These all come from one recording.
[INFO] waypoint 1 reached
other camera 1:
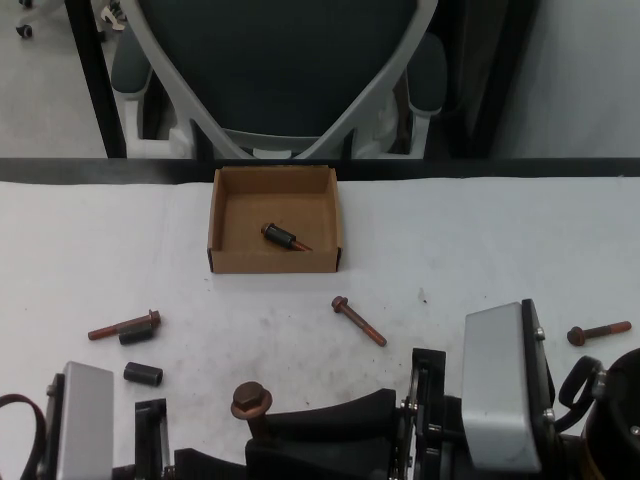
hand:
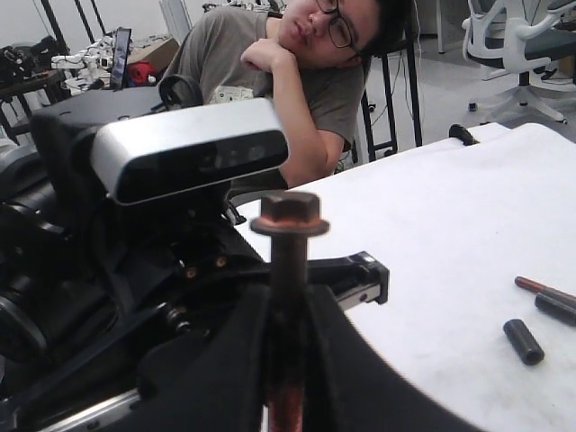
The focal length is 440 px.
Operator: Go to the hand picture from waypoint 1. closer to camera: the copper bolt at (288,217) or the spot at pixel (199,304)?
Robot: copper bolt at (288,217)
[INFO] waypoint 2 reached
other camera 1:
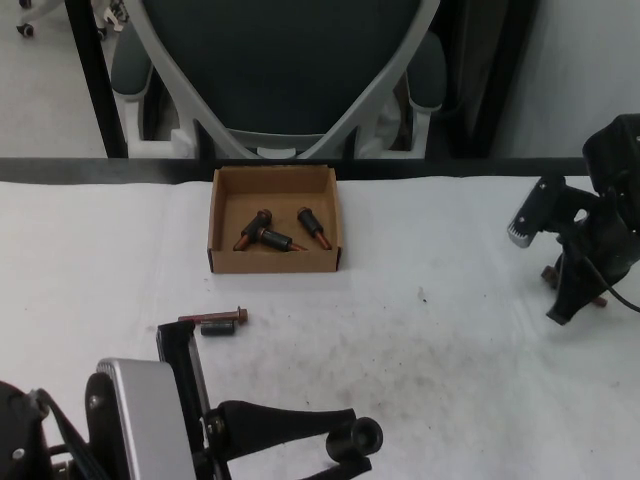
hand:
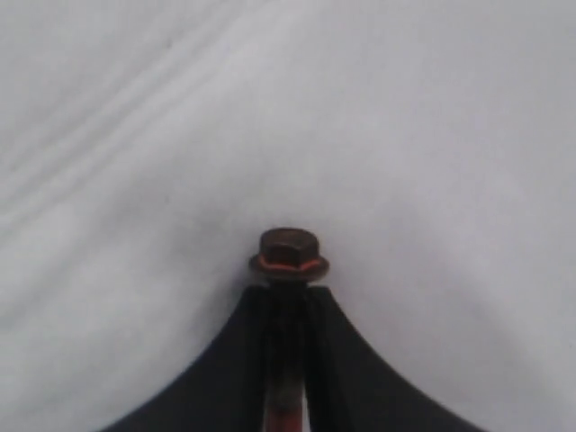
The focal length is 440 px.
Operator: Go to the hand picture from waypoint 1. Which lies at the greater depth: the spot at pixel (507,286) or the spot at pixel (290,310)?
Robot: spot at pixel (507,286)
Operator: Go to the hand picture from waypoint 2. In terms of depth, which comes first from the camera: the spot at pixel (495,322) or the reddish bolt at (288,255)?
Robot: reddish bolt at (288,255)
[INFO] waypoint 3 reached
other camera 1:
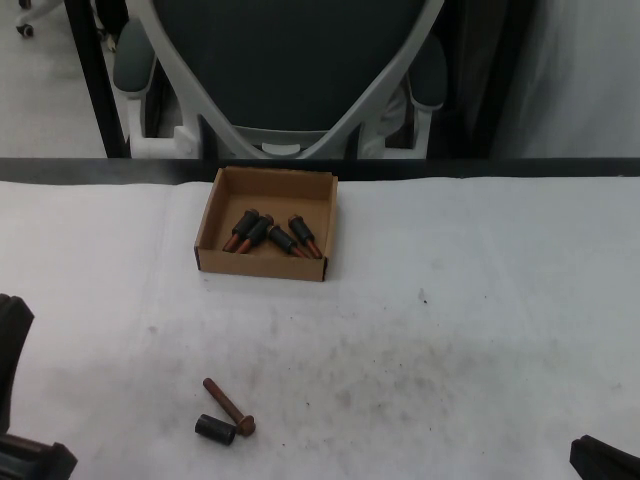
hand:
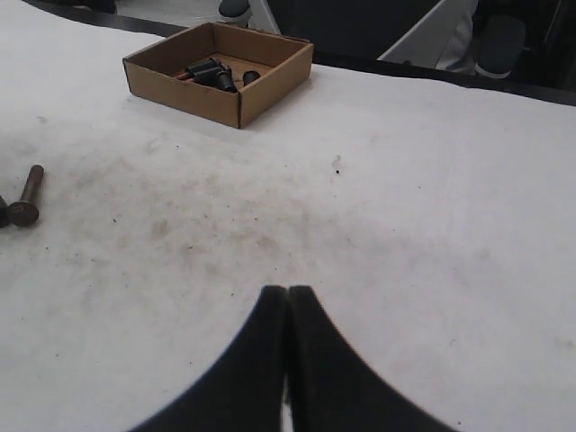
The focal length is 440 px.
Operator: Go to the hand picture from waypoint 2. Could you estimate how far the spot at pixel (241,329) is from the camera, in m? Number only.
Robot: 0.09
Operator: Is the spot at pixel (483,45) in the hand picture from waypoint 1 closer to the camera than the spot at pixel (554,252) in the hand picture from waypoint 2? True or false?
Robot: False.
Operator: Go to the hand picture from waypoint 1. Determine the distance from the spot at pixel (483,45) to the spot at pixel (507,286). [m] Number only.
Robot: 2.37
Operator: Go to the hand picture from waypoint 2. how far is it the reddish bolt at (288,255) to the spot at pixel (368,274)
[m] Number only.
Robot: 0.04
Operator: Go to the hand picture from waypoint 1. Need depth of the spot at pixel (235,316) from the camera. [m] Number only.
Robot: 0.10
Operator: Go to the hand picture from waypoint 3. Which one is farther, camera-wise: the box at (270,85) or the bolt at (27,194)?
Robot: box
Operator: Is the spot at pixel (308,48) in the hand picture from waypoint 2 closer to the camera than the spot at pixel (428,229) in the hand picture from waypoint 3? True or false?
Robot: True.
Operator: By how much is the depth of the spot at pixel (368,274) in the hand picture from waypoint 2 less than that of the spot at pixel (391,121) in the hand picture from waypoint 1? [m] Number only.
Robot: 2.46
